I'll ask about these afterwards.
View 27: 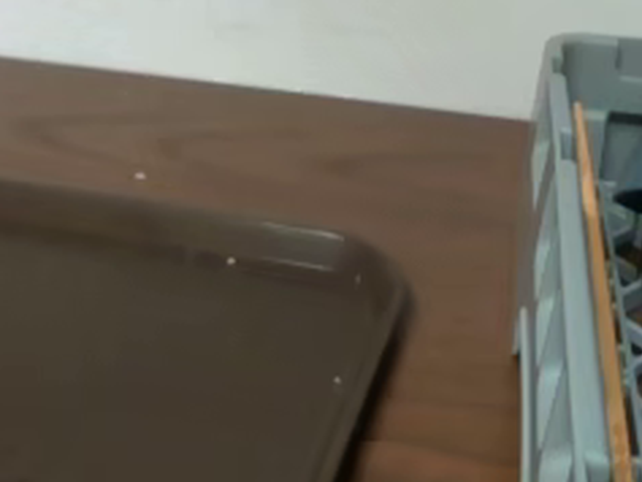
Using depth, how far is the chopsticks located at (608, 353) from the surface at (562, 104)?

~177 mm

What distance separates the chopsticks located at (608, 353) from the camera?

I'd estimate 231 mm.

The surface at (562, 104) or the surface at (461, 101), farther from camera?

Probably the surface at (461, 101).

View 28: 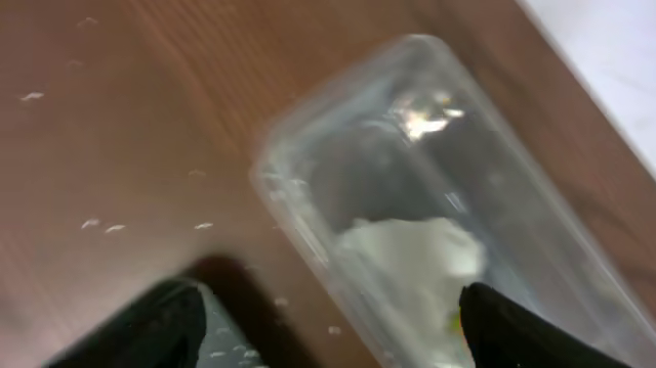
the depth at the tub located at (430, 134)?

319 mm or so.

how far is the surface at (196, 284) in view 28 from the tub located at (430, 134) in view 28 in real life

~246 mm

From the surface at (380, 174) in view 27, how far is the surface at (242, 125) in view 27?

~109 mm

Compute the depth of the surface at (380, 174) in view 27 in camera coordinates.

Looks like 538 mm.

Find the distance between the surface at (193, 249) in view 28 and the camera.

Maybe 267 mm.

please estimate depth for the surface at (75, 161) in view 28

264 mm or so.

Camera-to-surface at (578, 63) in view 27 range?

It's about 460 mm away.

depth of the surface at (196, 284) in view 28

262 mm.

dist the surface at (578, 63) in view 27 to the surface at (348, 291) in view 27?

My estimate is 177 mm.

